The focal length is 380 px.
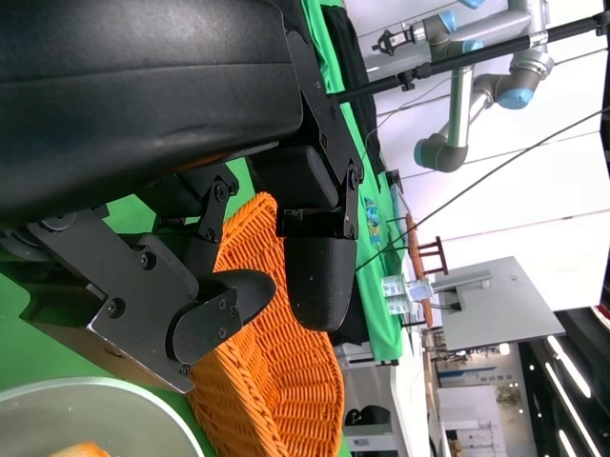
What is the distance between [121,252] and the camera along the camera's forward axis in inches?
3.08

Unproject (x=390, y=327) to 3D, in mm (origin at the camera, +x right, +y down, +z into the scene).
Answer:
(204, 255, 961)

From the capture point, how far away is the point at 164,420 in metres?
0.192

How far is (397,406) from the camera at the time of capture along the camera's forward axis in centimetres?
105.8

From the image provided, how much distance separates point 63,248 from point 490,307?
146.7 cm

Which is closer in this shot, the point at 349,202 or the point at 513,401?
the point at 349,202

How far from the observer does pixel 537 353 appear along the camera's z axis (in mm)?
4526

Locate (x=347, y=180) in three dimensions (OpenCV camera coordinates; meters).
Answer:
(0.012, -0.017, 0.128)

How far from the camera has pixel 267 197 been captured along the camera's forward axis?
1.297 feet

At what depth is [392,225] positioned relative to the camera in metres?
1.338

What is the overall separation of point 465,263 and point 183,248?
7.235ft

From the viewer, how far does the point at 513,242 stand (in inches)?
79.20

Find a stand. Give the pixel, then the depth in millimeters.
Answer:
(483,54), 689 millimeters

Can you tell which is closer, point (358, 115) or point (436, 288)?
point (358, 115)

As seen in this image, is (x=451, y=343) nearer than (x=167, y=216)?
No

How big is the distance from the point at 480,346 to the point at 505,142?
1.136 m

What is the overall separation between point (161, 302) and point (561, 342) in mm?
5791

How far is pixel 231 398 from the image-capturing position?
0.286 meters
